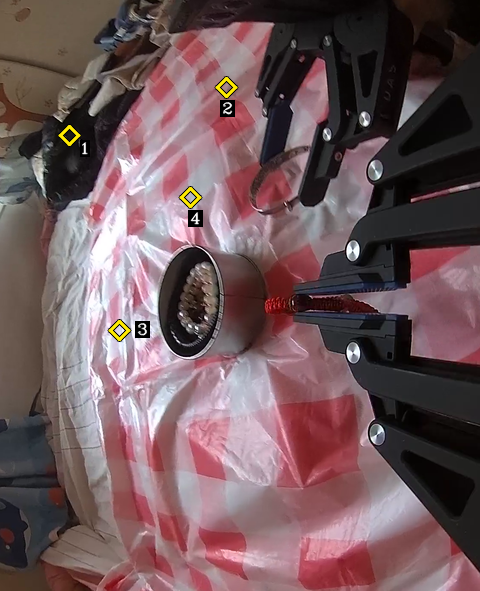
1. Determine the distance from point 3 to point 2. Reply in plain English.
Straight line: 37.2 centimetres.
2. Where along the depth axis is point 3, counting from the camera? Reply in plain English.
It's 38.1 centimetres away.
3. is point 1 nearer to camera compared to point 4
no
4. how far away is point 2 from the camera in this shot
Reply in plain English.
I'd estimate 23.5 centimetres.
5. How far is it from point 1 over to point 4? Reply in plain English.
roughly 66.5 centimetres
